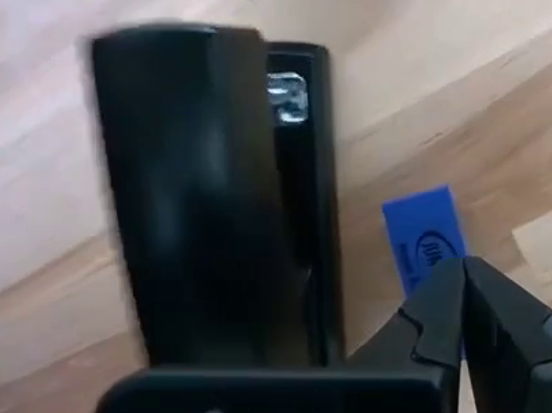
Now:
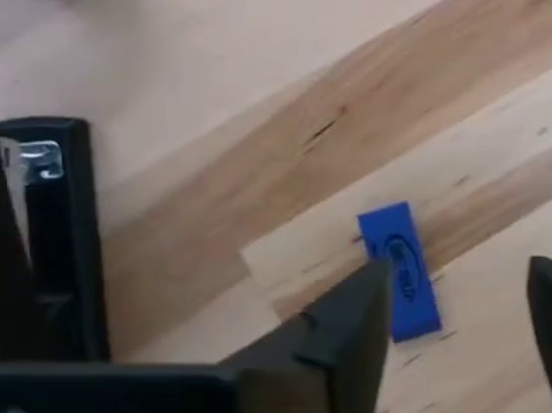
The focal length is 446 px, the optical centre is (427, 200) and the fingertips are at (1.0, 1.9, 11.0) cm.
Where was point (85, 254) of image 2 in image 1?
[329, 220]
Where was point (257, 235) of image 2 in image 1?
[540, 210]
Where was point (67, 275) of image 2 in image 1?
[310, 244]
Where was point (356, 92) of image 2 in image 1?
out of view
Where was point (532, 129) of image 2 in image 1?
out of view
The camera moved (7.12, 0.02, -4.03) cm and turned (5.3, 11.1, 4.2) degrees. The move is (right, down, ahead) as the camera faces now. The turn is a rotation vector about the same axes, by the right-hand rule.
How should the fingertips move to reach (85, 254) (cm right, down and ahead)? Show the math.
In image 1: (329, 220)
Lens distortion: small
Without the rotation = (329, 220) rotated by (-5.3, -11.1, -4.2) degrees = (235, 275)
Shift in x = 235 - 85 = 150 px
Pixels from centre = 235 - 427 = -192 px
Depth = (focal length × move right - pixels from centre × move ahead) / shift = (446 × 7.12 - (-192) × (-4.03)) / 150 = (3175.52 - 773.76) / 150 = 2401.76 / 150 = 16.0 cm
Right of the camera ≈ -12.4 cm
Down from the camera ≈ 2.0 cm
From the fingertips = (right, down, depth) - fingertips = (-12.4, 2.0, 16.0) - (1.0, 1.9, 11.0) = (-13.4, 0.1, 5.0) cm
Between the fingers? no
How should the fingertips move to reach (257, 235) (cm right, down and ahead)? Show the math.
In image 1: (540, 210)
Lens distortion: small
Without the rotation = (540, 210) rotated by (-5.3, -11.1, -4.2) degrees = (454, 246)
Shift in x = 454 - 257 = 197 px
Pixels from centre = 454 - 427 = 27 px
Depth = (focal length × move right - pixels from centre × move ahead) / shift = (446 × 7.12 - 27 × (-4.03)) / 197 = (3175.52 - (-108.81)) / 197 = 3284.33 / 197 = 16.7 cm
Right of the camera = (x - centre x) × depth / focal length = (257 - 427) × 16.7 / 446 = -6.4 cm
Down from the camera = (y - centre y) × depth / focal length = (235 - 200) × 16.7 / 446 = 1.3 cm
From the fingertips = (right, down, depth) - fingertips = (-6.4, 1.3, 16.7) - (1.0, 1.9, 11.0) = (-7.4, -0.6, 5.7) cm
Between the fingers? no
